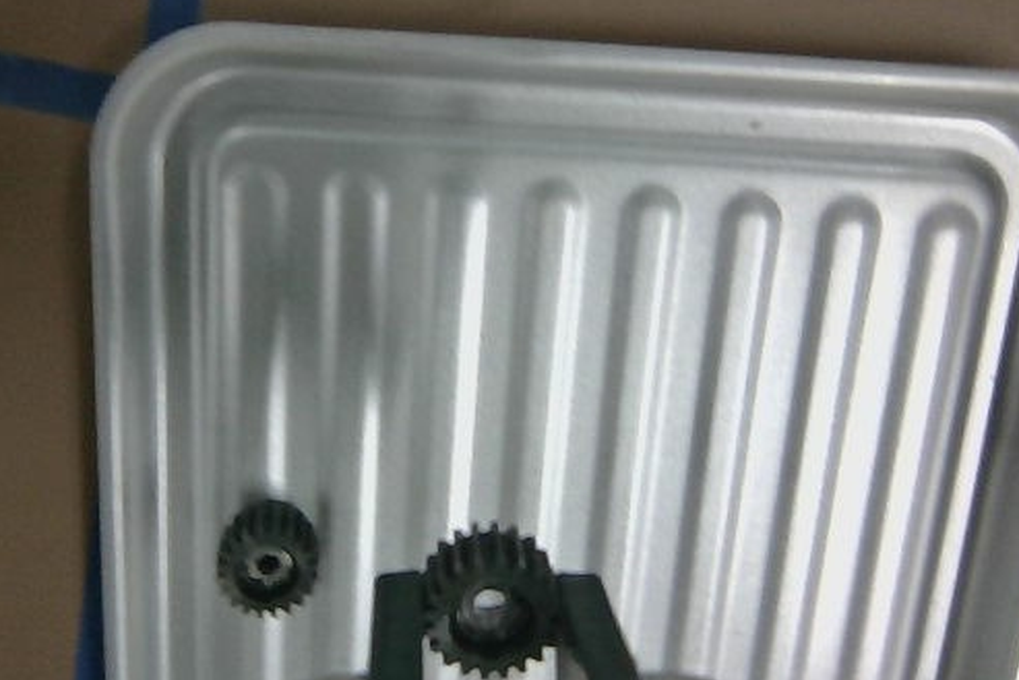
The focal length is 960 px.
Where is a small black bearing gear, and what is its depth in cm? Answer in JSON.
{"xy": [269, 557], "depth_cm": 20.4}
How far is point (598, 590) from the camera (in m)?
0.14
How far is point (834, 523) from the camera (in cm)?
21.0
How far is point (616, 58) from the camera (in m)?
0.18
